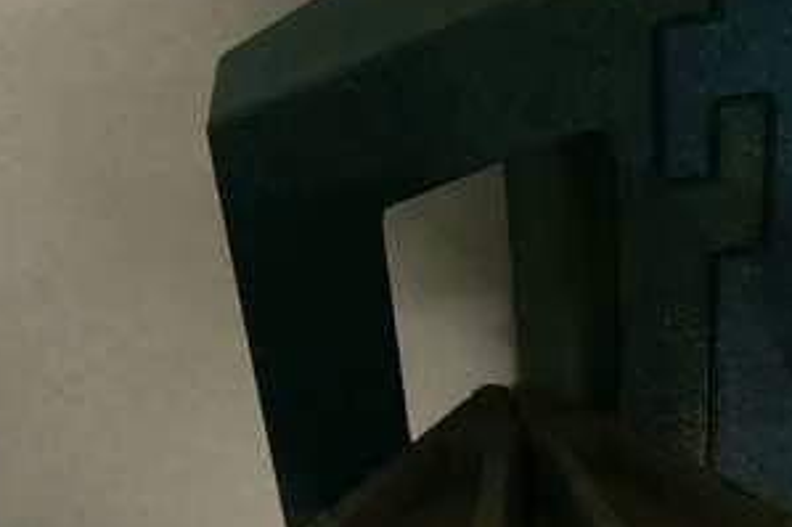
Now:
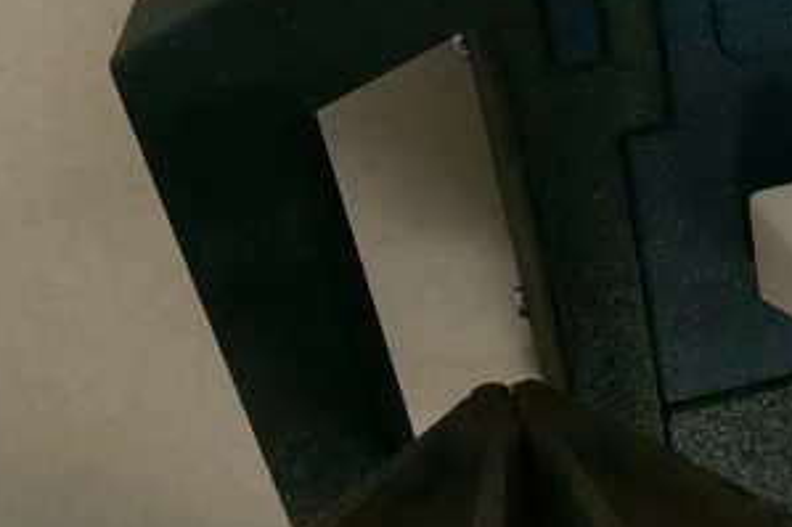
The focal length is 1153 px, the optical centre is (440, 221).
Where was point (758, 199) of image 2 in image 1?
out of view
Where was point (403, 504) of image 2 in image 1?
on the gripper
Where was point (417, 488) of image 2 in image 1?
on the gripper
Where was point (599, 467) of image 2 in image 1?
on the gripper
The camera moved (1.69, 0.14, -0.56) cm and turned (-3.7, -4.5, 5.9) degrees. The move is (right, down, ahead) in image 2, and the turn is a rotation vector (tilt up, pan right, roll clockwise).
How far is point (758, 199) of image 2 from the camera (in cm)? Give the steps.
In image 1: out of view, so can't triangulate
Estimated depth ≈ 11.7 cm
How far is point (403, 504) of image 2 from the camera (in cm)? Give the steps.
In image 1: it moves with the camera, so can't triangulate
Estimated depth ≈ 9.9 cm
